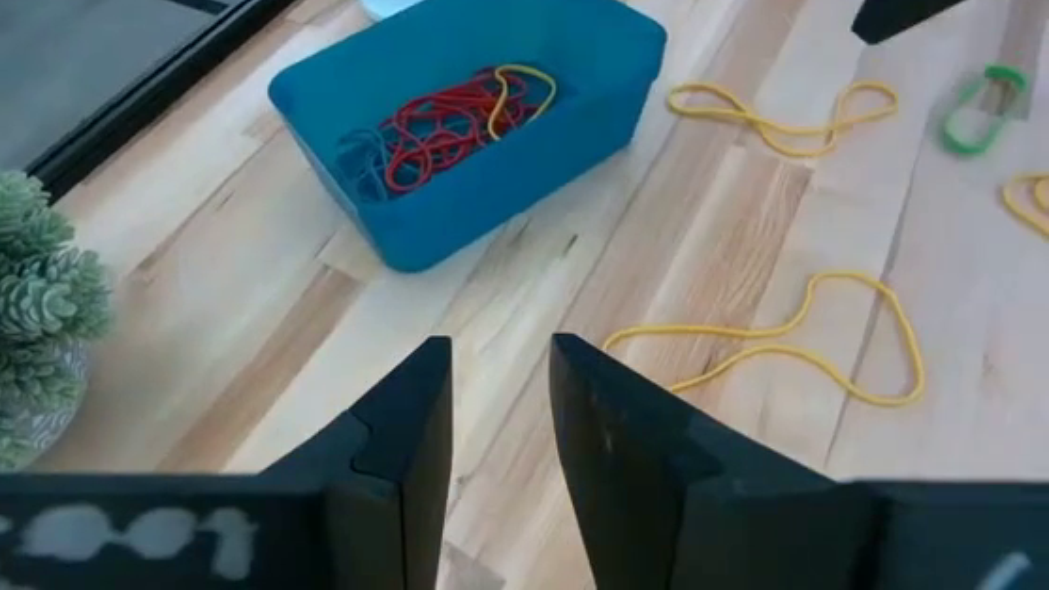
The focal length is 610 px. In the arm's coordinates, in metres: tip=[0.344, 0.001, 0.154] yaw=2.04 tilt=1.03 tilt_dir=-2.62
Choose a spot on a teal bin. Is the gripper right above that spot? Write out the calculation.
Teal bin: pixel (524, 14)
Spot straight below the gripper: (513, 569)
Error right in the image ~ 0.027 m
Error up in the image ~ 0.310 m
Image right, in the arm's axes = (cos(yaw), sin(yaw)) = (cos(2.04), sin(2.04)) = (-0.452, 0.892)
Image up, in the arm's axes = (-sin(yaw), cos(yaw)) = (-0.892, -0.452)
Move = error right * image right + error up * image up = 0.027 * (-0.452, 0.892) + 0.310 * (-0.892, -0.452) = (-0.289, -0.116) m
Goal = tip + move = (0.344, 0.001) + (-0.289, -0.116) = (0.055, -0.115) m
Distance to move = sqrt((-0.289)**2 + (-0.116)**2) = 0.311 m
Lined up (within 0.02 m)? 0.311 >= 0.02, so no
